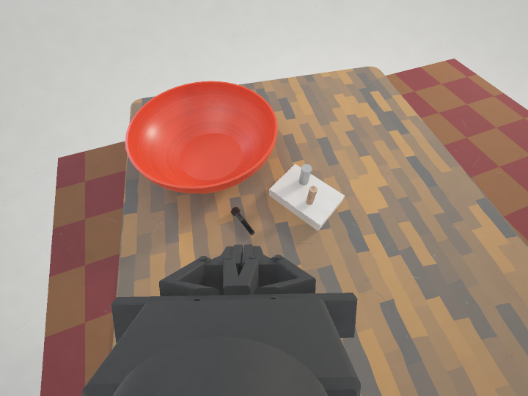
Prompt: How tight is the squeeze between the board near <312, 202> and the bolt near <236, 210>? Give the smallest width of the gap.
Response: 4 cm

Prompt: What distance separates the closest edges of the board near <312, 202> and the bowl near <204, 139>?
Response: 3 cm

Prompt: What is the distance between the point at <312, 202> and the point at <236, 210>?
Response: 9 cm

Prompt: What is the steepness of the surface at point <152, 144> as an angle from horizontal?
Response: 45 deg

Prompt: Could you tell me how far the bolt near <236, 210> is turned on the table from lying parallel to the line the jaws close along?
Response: 54 deg

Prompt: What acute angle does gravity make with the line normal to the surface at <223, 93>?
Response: 66 deg

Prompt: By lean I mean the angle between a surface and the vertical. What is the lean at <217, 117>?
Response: 53 deg

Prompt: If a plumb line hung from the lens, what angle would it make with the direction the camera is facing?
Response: 31 deg

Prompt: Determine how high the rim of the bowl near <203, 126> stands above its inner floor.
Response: 5 cm

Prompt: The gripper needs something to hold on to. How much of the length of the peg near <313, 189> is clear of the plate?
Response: 3 cm

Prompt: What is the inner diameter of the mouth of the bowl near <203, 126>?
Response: 17 cm

